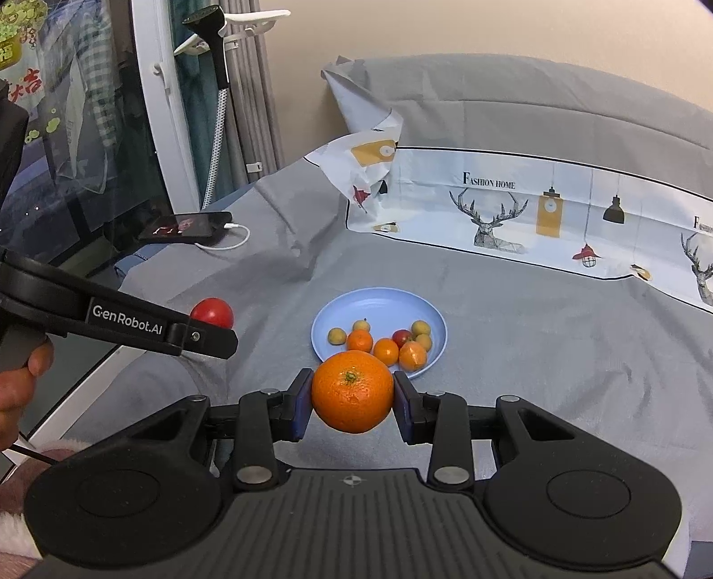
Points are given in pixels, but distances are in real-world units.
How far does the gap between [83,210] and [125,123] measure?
44.0 cm

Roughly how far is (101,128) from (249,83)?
0.76 m

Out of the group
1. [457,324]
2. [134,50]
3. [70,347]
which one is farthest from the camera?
[70,347]

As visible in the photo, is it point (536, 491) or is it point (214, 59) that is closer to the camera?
point (536, 491)

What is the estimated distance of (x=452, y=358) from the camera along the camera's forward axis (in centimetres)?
45.7

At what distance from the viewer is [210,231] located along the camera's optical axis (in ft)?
1.50

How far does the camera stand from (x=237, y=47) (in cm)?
74.4

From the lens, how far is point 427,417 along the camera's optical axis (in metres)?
0.09

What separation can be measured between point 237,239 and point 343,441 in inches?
12.82

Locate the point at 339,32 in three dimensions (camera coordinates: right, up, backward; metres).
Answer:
(-0.050, 0.803, -0.824)

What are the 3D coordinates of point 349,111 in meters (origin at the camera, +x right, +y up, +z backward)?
(-0.017, 0.458, -0.779)

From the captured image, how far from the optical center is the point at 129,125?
114.9 cm

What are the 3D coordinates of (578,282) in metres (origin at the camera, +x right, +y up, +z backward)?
(0.440, 0.017, -0.563)

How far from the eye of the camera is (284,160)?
1212 millimetres

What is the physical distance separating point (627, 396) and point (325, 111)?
3.670ft

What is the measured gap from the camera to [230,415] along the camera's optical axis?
0.291 feet

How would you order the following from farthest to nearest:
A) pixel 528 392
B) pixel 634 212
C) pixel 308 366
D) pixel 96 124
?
pixel 96 124
pixel 634 212
pixel 308 366
pixel 528 392

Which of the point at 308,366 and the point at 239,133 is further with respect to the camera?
the point at 239,133

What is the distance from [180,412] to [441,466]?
0.225 ft

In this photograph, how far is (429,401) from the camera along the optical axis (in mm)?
97

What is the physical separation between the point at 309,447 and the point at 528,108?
779mm

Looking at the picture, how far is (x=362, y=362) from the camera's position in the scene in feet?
0.42

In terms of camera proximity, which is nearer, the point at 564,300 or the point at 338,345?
the point at 338,345
